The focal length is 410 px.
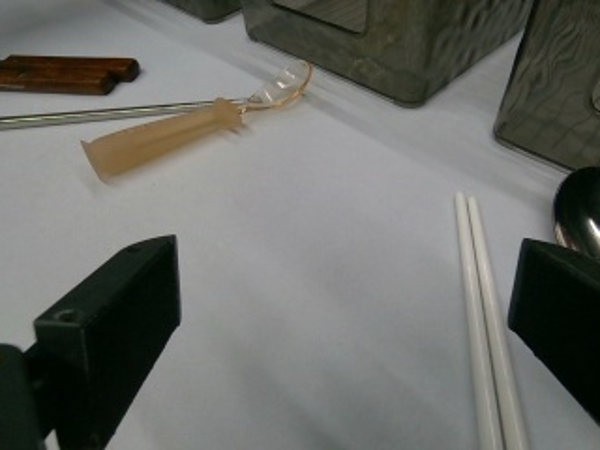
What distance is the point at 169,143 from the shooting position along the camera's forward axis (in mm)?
211

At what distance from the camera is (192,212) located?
0.612ft

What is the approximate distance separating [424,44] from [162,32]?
0.212 metres

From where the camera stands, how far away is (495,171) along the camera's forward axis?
189mm

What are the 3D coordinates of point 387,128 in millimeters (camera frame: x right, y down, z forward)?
(46, -51, 216)

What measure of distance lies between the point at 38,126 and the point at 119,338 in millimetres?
231

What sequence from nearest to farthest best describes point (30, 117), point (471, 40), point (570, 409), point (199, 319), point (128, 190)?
1. point (570, 409)
2. point (199, 319)
3. point (128, 190)
4. point (471, 40)
5. point (30, 117)

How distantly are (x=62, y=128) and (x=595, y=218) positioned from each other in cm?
27.1

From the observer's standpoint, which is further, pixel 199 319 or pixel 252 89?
pixel 252 89

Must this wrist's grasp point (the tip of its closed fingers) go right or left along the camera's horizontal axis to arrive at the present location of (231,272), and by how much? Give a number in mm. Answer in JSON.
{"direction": "left", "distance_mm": 37}

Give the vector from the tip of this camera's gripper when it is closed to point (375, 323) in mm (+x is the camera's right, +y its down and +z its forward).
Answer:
(17, 28, 32)

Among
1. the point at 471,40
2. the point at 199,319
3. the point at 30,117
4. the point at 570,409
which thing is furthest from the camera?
the point at 30,117

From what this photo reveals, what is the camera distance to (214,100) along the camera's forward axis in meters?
0.246

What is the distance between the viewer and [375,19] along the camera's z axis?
206 mm

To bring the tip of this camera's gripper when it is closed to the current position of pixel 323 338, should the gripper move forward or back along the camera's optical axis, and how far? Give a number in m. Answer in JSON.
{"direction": "forward", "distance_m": 0.030}

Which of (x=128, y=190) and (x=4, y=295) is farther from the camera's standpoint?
(x=128, y=190)

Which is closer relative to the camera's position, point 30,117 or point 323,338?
point 323,338

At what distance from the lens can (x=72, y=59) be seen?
27.4cm

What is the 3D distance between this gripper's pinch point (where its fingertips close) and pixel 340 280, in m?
0.048

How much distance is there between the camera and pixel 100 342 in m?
0.062

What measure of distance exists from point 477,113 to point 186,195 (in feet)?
0.519

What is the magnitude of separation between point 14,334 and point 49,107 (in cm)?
16.3

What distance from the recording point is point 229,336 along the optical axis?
0.145 metres

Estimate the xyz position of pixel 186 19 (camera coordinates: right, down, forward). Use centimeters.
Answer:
(-9.1, -16.5, 32.7)

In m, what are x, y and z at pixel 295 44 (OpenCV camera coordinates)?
(-0.003, -0.116, 0.260)

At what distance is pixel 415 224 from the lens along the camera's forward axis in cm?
17.2

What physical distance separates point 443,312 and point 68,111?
0.795 feet
